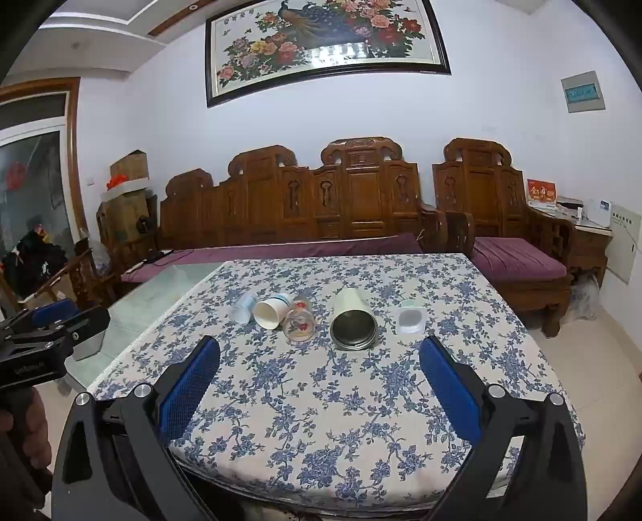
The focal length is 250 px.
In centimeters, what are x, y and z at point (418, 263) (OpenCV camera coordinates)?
(34.4, -2.5, 81.2)

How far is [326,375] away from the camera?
1.346 ft

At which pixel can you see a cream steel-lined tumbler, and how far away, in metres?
[353,320], 0.492 metres

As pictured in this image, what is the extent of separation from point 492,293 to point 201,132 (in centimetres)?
213.2

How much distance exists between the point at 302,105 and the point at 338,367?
1.641 m

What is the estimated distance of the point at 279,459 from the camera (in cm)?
26.1

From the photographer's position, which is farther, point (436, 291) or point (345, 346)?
point (436, 291)

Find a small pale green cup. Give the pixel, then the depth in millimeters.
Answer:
[411,317], 472 millimeters

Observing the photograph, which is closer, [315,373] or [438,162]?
[315,373]

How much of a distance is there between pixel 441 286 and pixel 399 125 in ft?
4.001

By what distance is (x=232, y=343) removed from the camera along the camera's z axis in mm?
518

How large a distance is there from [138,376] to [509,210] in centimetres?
197.6

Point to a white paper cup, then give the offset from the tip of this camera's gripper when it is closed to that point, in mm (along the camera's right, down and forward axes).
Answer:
(271,308), offset (-110, 50, 414)

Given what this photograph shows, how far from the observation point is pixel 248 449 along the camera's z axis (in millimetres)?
274

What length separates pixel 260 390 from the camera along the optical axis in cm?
38.8

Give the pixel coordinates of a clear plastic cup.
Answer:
(243, 307)

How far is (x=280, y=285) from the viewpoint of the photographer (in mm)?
769

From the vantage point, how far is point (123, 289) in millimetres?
1493

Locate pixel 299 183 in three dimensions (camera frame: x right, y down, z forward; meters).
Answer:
(-0.134, -0.578, 1.572)

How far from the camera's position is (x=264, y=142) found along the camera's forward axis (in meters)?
1.556

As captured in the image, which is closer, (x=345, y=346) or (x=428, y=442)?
(x=428, y=442)
